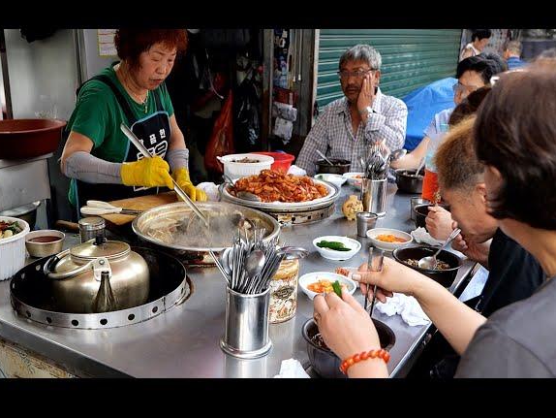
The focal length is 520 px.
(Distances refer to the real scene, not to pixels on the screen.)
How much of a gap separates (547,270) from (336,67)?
227 inches

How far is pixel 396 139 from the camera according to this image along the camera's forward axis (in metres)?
4.36

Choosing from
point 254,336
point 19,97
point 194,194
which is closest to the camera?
point 254,336

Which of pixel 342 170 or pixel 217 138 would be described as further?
pixel 217 138

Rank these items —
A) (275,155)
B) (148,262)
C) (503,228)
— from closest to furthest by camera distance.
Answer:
(503,228), (148,262), (275,155)

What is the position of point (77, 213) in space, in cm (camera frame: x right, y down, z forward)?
(-135, 3, 353)

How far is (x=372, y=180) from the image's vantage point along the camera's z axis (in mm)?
2906

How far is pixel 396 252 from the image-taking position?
2.36 m

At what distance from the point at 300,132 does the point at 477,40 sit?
412cm

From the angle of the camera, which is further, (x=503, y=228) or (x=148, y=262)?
(x=148, y=262)

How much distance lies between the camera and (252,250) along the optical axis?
1592 mm

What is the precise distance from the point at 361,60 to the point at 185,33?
5.19ft

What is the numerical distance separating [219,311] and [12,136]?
7.52 ft

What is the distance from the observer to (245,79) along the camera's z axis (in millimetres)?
6024

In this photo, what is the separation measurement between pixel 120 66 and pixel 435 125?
2.55m

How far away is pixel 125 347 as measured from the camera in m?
1.64

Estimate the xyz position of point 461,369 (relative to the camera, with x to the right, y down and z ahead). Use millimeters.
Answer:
(379, 332, 1077)

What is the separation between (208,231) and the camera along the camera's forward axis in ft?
8.07

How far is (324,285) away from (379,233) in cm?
71

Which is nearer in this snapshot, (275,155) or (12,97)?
(275,155)

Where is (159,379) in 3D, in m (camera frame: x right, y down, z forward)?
(-0.34, 0.48, 1.49)

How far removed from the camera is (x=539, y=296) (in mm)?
1044

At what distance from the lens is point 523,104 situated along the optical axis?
103 centimetres
